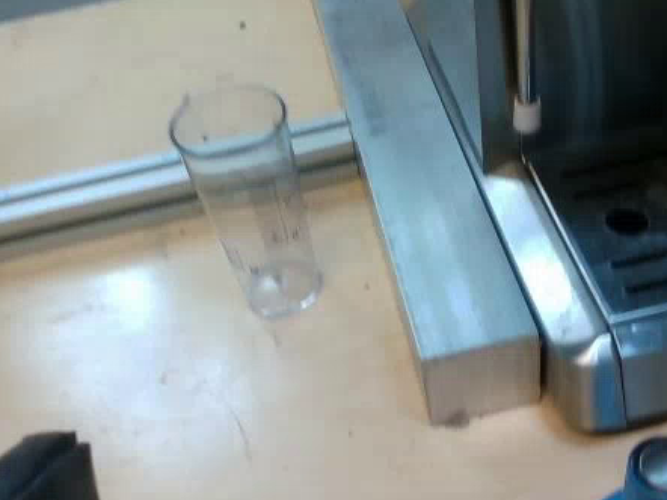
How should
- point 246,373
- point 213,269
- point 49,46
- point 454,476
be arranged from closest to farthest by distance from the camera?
point 454,476
point 246,373
point 213,269
point 49,46

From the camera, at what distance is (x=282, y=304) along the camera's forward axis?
46.9 cm

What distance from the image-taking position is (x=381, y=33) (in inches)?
21.90

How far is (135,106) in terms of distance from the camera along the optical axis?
24.99 inches

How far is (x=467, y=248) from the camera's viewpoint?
16.30 inches

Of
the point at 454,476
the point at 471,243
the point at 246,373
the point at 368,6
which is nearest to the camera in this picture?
the point at 454,476

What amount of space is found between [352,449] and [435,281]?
0.084 meters

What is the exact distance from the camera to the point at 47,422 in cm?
44.9

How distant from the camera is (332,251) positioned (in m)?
0.501

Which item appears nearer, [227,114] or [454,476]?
[454,476]

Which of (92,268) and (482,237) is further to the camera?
(92,268)

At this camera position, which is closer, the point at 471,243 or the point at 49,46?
the point at 471,243

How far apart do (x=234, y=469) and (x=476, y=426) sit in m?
0.110

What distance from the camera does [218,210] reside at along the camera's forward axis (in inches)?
16.55

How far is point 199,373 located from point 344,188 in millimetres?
148

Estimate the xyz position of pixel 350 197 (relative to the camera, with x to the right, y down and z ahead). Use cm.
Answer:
(1.0, -3.1, 53.1)

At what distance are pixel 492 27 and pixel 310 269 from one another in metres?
0.150

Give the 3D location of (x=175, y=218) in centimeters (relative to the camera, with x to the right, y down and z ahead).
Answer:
(-9.1, -1.8, 54.0)

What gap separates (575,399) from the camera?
14.51 inches

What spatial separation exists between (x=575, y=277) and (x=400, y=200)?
0.099 meters

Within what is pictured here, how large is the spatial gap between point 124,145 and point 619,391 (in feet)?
1.206

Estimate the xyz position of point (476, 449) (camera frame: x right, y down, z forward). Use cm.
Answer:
(6.2, 8.7, 39.6)

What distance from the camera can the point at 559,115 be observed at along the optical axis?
1.412 feet
